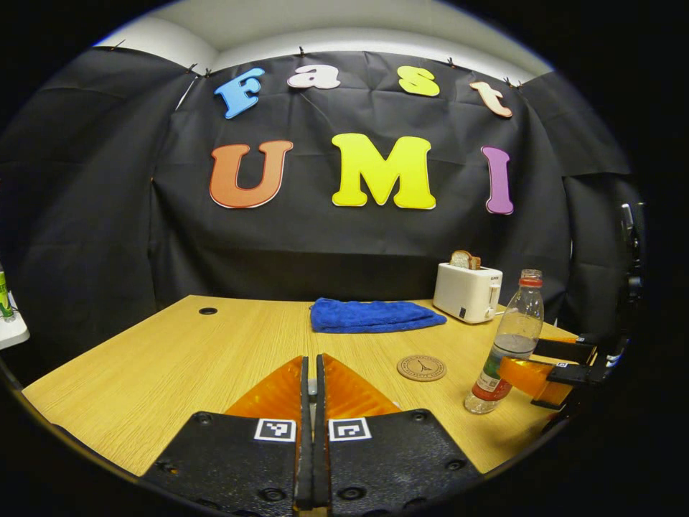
Question: Which is nearer to us in this shot, the wooden table @ [181, 366] or the round cork coaster @ [422, 367]?
Answer: The wooden table @ [181, 366] and the round cork coaster @ [422, 367] differ in depth, and the closer of them is the wooden table.

Question: How far from the camera would you say the folded blue towel @ [375, 317] is? No need to be exact.
Answer: Looking through the camera, the folded blue towel @ [375, 317] is about 53 cm away.

Question: Which is closer to where the photo was taken from, pixel [404, 318] or pixel [150, 224]?
Answer: Depth-wise, of pixel [404, 318] and pixel [150, 224], the nearer is pixel [404, 318].

Question: Determine whether pixel [300, 298] or pixel [334, 430] is closer to the camera.
Answer: For pixel [300, 298] versus pixel [334, 430], closer to the camera is pixel [334, 430].

Question: Tell me the distance between the camera and pixel [366, 419]. No need to be exact.
Answer: The estimated depth of pixel [366, 419] from the camera is 7 cm.

